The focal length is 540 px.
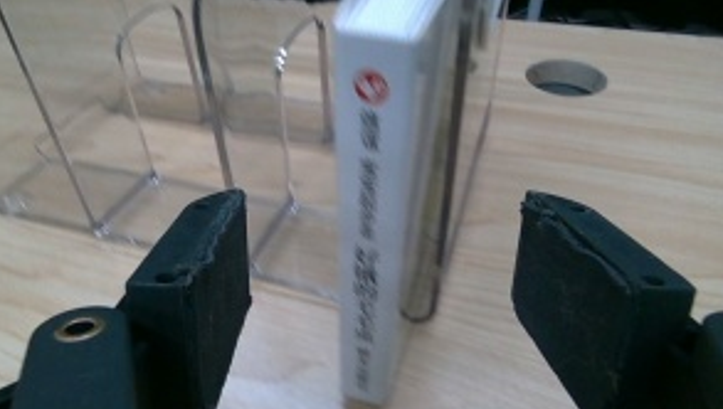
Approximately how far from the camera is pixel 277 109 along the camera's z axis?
8.71 inches

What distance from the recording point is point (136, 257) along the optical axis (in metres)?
0.240

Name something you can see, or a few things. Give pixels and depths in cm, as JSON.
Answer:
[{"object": "book", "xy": [398, 166], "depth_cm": 12.5}]

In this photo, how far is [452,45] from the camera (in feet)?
0.436

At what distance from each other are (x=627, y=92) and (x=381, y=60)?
10.98 inches

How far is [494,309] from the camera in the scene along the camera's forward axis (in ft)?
0.700

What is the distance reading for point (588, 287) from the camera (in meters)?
0.083

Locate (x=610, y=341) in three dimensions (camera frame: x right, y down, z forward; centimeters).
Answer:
(3.6, 2.0, 7.8)

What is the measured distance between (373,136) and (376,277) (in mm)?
42

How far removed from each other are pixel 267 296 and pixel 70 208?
0.406 ft

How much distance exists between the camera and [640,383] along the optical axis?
0.252ft

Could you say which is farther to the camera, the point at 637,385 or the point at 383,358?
the point at 383,358

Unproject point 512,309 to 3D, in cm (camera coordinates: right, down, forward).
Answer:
(5.9, 4.1, 21.3)

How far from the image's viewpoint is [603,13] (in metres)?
1.755

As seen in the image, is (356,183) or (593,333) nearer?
(593,333)

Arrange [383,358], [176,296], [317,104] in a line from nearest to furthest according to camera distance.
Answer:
[176,296]
[383,358]
[317,104]

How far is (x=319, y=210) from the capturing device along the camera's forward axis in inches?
10.24

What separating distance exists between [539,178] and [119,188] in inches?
8.14
